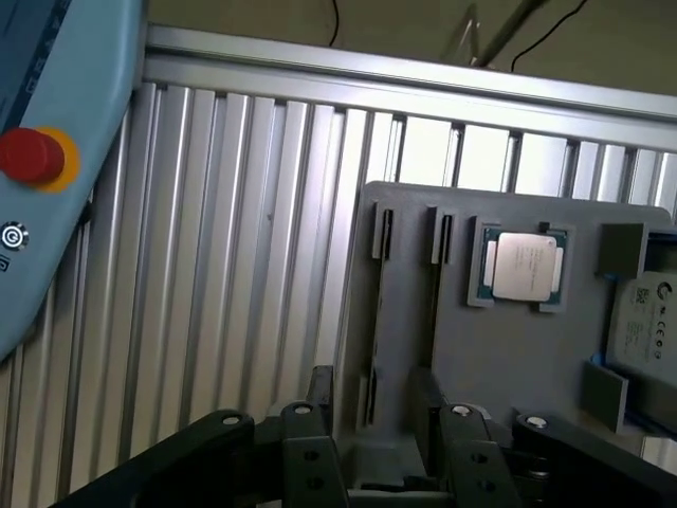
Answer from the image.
i need the depth for the spot at pixel <528, 306>
Give it in m.
0.276 meters

Q: distance between the spot at pixel <638, 399> and the spot at pixel <528, 306>? Give it in m.
0.079 meters

At what distance from the camera does the fixture at <508, 349> appear? Give it in m.
0.278 meters

